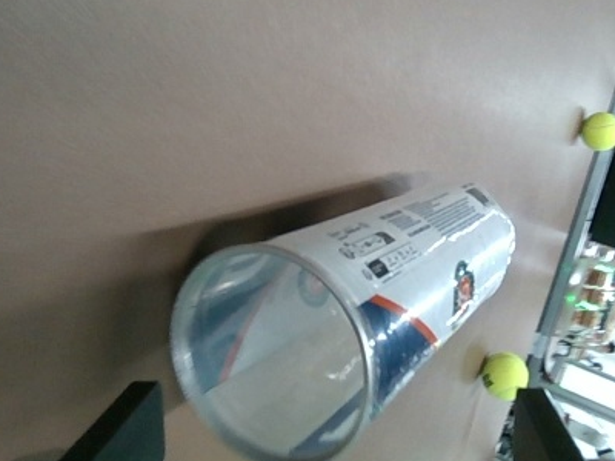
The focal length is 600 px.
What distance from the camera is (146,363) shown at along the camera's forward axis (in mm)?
205

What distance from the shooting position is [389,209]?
0.831 ft

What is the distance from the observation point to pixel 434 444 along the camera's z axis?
2.349 feet

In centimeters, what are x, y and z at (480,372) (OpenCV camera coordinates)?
(25.4, 20.8, 86.1)

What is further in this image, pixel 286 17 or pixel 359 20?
pixel 359 20

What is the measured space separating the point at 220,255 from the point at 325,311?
0.167 ft

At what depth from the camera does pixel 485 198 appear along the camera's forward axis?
0.314 m

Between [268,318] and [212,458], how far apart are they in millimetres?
81

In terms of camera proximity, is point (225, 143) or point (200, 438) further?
point (200, 438)

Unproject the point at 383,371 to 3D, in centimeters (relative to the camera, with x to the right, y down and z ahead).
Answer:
(2.4, 4.4, 19.0)

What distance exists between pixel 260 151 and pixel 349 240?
4.6cm

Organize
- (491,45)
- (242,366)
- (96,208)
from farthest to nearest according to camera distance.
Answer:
(491,45)
(242,366)
(96,208)

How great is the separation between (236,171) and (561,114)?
669mm

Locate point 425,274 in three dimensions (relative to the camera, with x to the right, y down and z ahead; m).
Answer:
(0.045, 0.017, 0.224)

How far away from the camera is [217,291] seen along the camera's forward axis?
8.17 inches

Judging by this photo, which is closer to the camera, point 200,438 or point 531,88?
point 200,438

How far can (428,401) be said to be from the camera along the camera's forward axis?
1.978 ft

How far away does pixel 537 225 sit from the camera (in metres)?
0.870

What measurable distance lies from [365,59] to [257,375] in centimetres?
14.1

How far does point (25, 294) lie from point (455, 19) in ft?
0.906

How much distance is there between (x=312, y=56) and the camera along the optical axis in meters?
0.226

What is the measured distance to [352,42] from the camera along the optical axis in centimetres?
24.7

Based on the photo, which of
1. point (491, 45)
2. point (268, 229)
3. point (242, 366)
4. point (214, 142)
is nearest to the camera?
point (214, 142)
